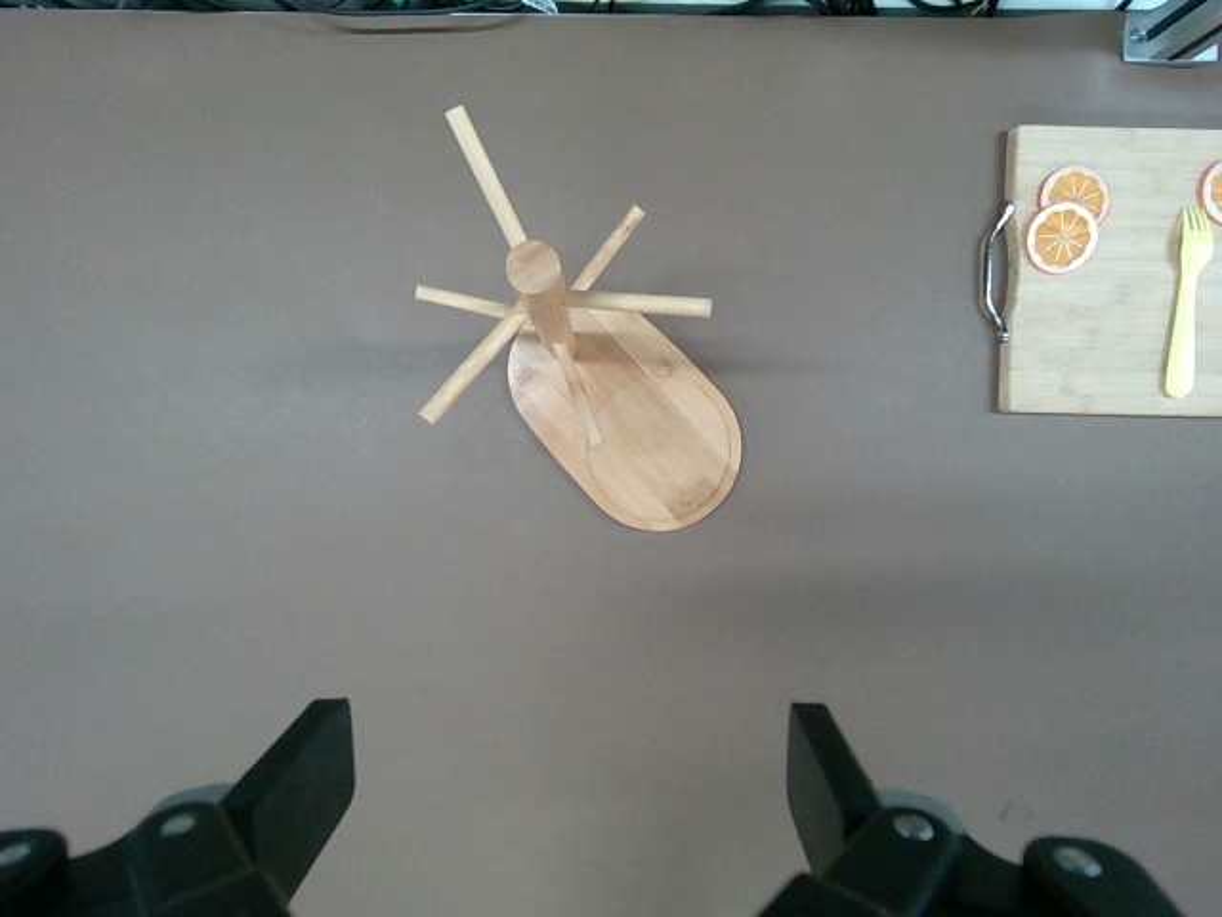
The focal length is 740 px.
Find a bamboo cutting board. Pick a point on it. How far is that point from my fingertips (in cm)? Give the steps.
Where the fingertips would meet: at (570, 746), depth ~ 16.4 cm
Bamboo cutting board: at (1083, 352), depth ~ 61.6 cm
Forward = object depth - fingertip depth = 61.6 - 16.4 = 45.2 cm
Right of the fingertips ~ 40.2 cm
Down from the fingertips ~ -15.8 cm
Straight-line distance = sqrt(forward**2 + right**2 + down**2) = sqrt(45.2**2 + 40.2**2 + (-15.8)**2) = 62.5 cm
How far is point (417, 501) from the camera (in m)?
0.619
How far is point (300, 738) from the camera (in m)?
0.132
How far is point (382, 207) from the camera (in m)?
0.607
